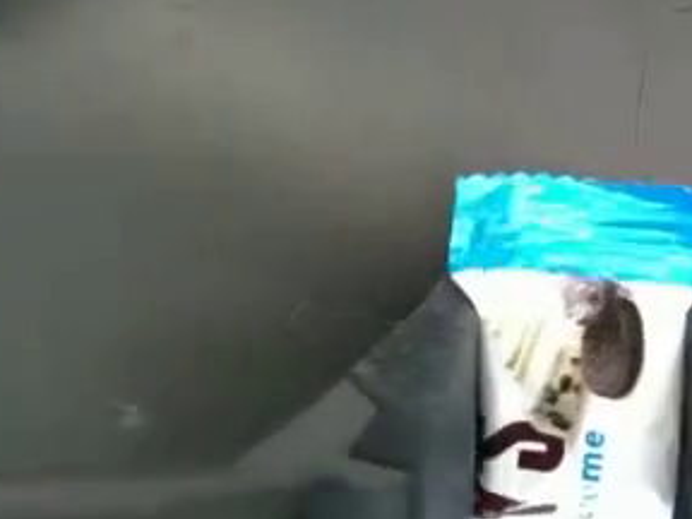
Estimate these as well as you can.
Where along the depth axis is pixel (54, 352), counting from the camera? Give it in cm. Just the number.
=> 11.1
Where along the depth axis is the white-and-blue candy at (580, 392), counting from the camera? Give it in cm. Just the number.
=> 8.4
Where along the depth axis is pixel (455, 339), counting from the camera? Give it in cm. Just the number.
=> 8.4
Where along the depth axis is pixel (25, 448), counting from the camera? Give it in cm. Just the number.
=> 11.2
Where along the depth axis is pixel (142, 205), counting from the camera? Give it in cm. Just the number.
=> 10.9
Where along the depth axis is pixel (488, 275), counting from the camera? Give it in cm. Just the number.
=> 8.6
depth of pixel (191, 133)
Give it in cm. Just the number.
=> 10.7
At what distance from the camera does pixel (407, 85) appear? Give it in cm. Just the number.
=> 10.2
